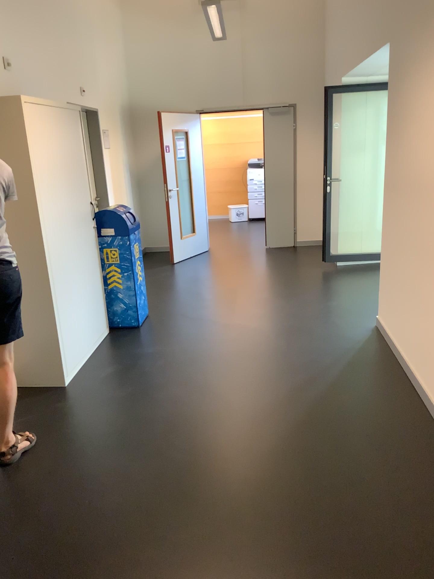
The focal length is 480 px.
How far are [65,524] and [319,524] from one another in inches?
42.9

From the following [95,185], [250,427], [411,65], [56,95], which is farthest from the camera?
[56,95]

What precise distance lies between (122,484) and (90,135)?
2735mm

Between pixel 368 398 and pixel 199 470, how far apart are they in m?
1.17

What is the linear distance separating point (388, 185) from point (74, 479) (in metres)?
2.71

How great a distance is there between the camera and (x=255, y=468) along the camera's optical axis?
2383 millimetres

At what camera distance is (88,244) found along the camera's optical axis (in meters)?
3.94

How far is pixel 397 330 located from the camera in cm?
343

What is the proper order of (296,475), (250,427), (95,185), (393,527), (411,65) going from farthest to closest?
(95,185) → (411,65) → (250,427) → (296,475) → (393,527)

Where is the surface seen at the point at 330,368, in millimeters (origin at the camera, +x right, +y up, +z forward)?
(780, -562, 3344)

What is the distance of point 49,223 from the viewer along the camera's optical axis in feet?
10.3

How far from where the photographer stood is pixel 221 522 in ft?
6.75

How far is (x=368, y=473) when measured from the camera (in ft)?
7.56

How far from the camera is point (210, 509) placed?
214 cm

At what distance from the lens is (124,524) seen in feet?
6.80

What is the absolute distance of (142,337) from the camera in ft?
13.6

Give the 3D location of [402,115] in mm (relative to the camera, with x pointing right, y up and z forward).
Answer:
(1187, 1109, 3094)

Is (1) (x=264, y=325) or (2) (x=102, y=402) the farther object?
(1) (x=264, y=325)

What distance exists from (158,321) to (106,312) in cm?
49

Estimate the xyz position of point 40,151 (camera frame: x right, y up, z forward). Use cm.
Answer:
(-112, 86, 305)

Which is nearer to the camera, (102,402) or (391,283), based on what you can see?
(102,402)

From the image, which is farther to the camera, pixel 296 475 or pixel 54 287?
pixel 54 287

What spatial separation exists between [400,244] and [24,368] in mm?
2709
